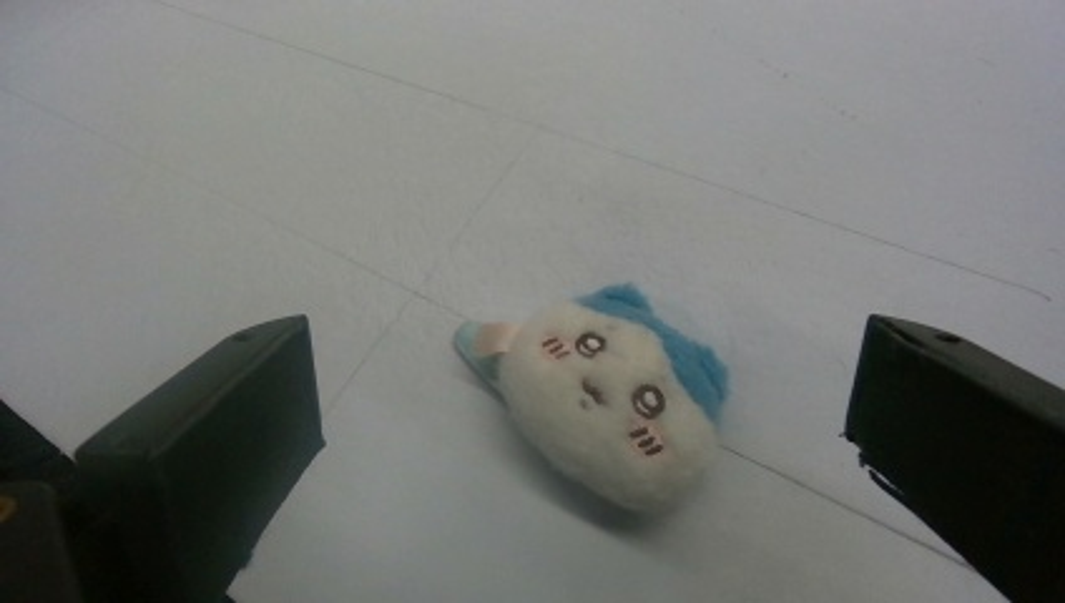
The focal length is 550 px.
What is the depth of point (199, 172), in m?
0.249
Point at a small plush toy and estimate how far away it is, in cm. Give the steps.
Location: (616, 405)
Edge pixels: (525, 322), (708, 468)
Apparent span = √((708 - 525)² + (468 - 322)²) = 234 px
Real span ≈ 6.2 cm
Depth = focal length · real span / apparent span = 550 · 6.2 / 234 = 14.6 cm
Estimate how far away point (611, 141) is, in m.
0.229
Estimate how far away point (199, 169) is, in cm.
25.0
